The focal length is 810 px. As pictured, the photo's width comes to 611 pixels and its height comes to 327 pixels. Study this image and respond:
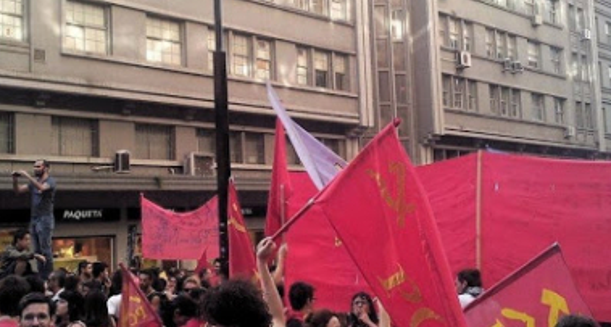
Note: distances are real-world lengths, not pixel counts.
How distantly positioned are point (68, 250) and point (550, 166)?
17596 millimetres

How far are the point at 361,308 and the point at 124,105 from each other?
18.8 m

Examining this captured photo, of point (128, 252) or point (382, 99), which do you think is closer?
point (128, 252)

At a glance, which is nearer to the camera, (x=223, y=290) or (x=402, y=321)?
(x=223, y=290)

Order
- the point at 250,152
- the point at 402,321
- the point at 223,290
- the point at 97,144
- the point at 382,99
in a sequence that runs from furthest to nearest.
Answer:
the point at 382,99 > the point at 250,152 > the point at 97,144 > the point at 402,321 > the point at 223,290

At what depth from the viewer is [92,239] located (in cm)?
2401

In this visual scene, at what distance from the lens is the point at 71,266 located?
23128 mm

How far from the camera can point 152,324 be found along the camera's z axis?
709cm

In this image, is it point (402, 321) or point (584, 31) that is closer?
point (402, 321)

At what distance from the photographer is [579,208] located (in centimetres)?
830

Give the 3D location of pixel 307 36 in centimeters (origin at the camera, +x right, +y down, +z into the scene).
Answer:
(6, -473, 3029)

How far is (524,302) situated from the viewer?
198 inches

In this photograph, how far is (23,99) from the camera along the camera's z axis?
22.4 m

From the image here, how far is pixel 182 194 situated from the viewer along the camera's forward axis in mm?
25424

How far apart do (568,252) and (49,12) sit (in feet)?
60.3

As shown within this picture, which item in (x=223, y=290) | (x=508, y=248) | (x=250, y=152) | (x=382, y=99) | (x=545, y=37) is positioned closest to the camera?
(x=223, y=290)

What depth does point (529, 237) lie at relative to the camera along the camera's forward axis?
845 centimetres

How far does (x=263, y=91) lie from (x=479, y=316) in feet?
77.2

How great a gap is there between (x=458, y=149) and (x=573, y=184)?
29674 mm

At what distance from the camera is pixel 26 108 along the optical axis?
880 inches

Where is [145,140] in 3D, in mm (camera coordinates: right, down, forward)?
(-5039, -708, 25535)

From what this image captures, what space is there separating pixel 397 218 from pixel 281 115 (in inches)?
141

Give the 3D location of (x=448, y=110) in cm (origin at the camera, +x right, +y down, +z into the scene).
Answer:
(644, -238, 3646)
